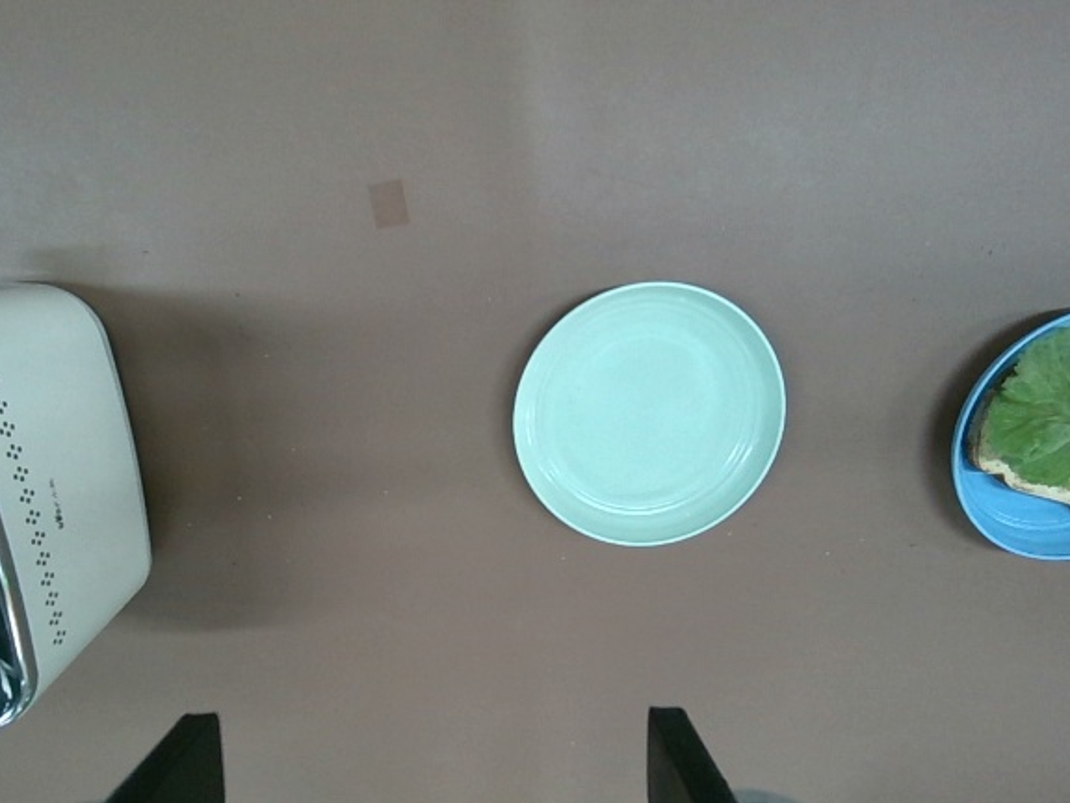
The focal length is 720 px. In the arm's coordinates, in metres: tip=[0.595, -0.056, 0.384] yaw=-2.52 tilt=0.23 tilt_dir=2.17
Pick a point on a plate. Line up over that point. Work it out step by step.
Plate: pixel (651, 398)
Spot straight below the gripper: (472, 373)
Offset right in the image ≈ 0.132 m
Offset up in the image ≈ -0.020 m
Image right, in the arm's axes = (cos(yaw), sin(yaw)) = (cos(-2.52), sin(-2.52)) = (-0.813, -0.582)
Image up, in the arm's axes = (-sin(yaw), cos(yaw)) = (0.582, -0.813)
Move = offset right × image right + offset up × image up = 0.132 × (-0.813, -0.582) + (-0.020) × (0.582, -0.813) = (-0.119, -0.061) m
Goal = tip + move = (0.595, -0.056) + (-0.119, -0.061) = (0.476, -0.117) m
Length of the move = √((-0.119)² + (-0.061)²) = 0.134 m
Lined up already (within 0.02 m)? 0.134 ≥ 0.02, so no
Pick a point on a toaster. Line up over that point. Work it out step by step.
Toaster: pixel (15, 502)
Spot straight below the gripper: (472, 373)
Offset right in the image ≈ -0.252 m
Offset up in the image ≈ -0.035 m
Image right, in the arm's axes = (cos(yaw), sin(yaw)) = (cos(-2.52), sin(-2.52)) = (-0.813, -0.582)
Image up, in the arm's axes = (-sin(yaw), cos(yaw)) = (0.582, -0.813)
Move = offset right × image right + offset up × image up = -0.252 × (-0.813, -0.582) + (-0.035) × (0.582, -0.813) = (0.185, 0.175) m
Goal = tip + move = (0.595, -0.056) + (0.185, 0.175) = (0.780, 0.119) m
Length of the move = √(0.185² + 0.175²) = 0.255 m
Lined up already (within 0.02 m)? 0.255 ≥ 0.02, so no
